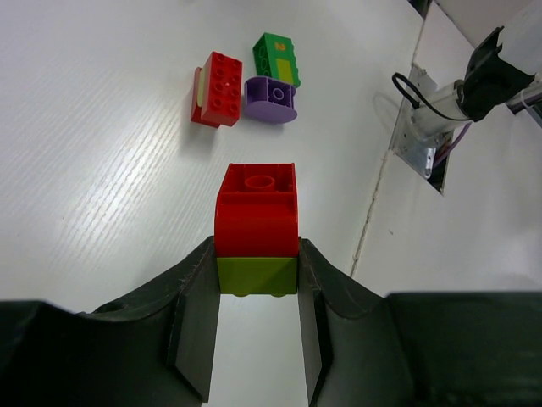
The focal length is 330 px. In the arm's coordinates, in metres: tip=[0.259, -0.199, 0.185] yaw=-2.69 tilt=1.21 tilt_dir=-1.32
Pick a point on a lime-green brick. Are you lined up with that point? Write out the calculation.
Lime-green brick: pixel (243, 275)
Where the gripper would land if it went straight down: (259, 245)
Error right in the image ≈ -0.011 m
Error up in the image ≈ -0.014 m
Image right, in the arm's axes = (cos(yaw), sin(yaw)) = (cos(-2.69), sin(-2.69)) = (-0.900, -0.436)
Image up, in the arm's axes = (-sin(yaw), cos(yaw)) = (0.436, -0.900)
Move = error right * image right + error up * image up = -0.011 * (-0.900, -0.436) + (-0.014) * (0.436, -0.900) = (0.004, 0.017) m
New position = tip + move = (0.259, -0.199) + (0.004, 0.017) = (0.263, -0.182) m
Length of the move = sqrt(0.004^2 + 0.017^2) = 0.017 m
Lined up (within 0.02 m)? 0.017 < 0.02, so yes
